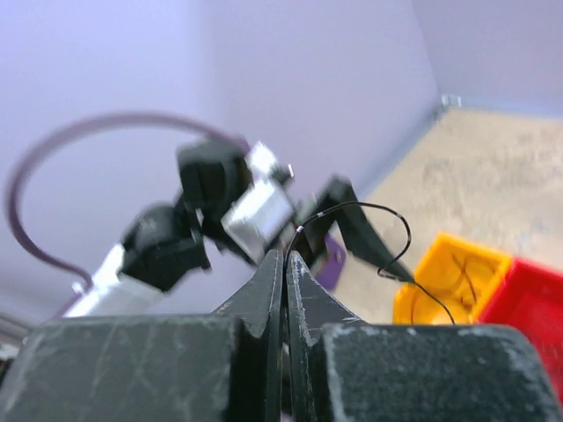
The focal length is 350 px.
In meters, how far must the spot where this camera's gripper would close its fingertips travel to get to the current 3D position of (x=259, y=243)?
0.112

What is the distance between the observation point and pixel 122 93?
575 millimetres

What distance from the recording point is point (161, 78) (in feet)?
1.956

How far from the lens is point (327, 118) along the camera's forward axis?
0.794 metres

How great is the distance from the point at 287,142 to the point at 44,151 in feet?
1.470

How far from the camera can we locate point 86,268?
2.116 feet

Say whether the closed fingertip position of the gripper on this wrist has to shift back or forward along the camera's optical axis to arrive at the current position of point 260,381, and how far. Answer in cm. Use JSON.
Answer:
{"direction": "back", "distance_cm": 9.6}

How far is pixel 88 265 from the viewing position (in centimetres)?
64.5

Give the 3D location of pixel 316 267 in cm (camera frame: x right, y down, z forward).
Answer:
(2.9, 5.3, 35.7)

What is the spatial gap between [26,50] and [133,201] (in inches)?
10.83

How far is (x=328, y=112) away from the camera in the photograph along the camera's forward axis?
0.790 metres

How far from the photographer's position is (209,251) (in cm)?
76.9

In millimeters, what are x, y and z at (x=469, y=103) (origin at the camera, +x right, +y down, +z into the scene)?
(462, -289, 876)

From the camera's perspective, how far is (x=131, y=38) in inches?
21.81

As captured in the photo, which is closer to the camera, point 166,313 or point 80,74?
point 80,74

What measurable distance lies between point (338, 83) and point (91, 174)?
0.538m

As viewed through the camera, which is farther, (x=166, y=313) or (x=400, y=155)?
(x=400, y=155)

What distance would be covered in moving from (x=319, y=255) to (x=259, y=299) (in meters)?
0.266

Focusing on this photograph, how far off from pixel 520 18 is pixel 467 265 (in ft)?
1.578

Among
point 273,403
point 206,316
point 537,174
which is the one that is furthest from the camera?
point 537,174

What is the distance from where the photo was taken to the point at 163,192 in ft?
2.188

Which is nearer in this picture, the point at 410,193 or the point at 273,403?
the point at 273,403

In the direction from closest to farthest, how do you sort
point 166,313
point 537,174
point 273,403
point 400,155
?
point 273,403
point 537,174
point 166,313
point 400,155

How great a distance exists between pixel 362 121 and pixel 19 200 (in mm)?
716

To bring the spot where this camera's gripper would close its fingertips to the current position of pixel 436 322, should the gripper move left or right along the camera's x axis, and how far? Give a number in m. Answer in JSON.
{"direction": "right", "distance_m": 0.016}

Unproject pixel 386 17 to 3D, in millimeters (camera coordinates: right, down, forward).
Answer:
(223, -453, 778)

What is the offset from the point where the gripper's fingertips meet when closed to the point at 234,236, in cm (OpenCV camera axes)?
(-3.9, -0.2, 11.2)
